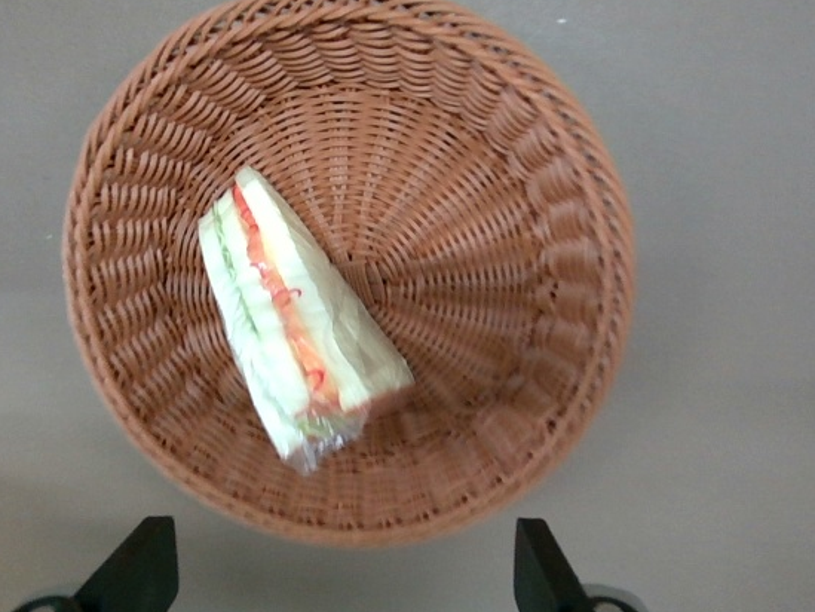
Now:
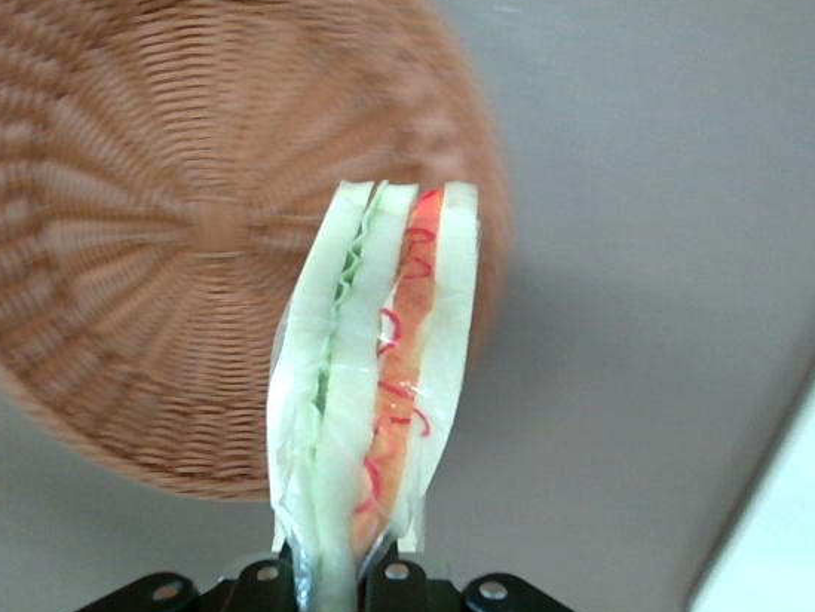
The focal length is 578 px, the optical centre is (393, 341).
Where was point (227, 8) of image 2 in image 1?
[309, 95]
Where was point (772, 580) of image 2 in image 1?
out of view
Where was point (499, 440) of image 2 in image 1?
[647, 411]
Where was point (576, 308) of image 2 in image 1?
[689, 268]
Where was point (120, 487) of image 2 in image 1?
[299, 559]
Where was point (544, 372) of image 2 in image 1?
[673, 336]
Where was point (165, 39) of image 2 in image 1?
[259, 139]
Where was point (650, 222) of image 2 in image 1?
[739, 170]
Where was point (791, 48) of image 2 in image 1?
out of view
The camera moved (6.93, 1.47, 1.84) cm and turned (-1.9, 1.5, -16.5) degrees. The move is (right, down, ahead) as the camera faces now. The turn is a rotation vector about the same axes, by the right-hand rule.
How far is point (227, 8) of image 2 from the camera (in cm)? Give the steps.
Same point in image 1: (309, 95)
Lens distortion: small
Corrected for the turn = (309, 95) rotated by (1.9, -1.5, 16.5) degrees = (370, 55)
Parallax in x = 370 - 227 = 143 px
Pixels from centre = 370 - 393 = -23 px
Depth = (focal length × move right - pixels from centre × move ahead) / parallax = (578 × 6.93 - (-23) × 1.84) / 143 = (4005.54 - (-42.32)) / 143 = 4047.86 / 143 = 28.3 cm
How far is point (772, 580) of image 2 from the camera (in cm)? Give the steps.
Same point in image 1: out of view, so can't triangulate
Estimated depth ≈ 36.1 cm
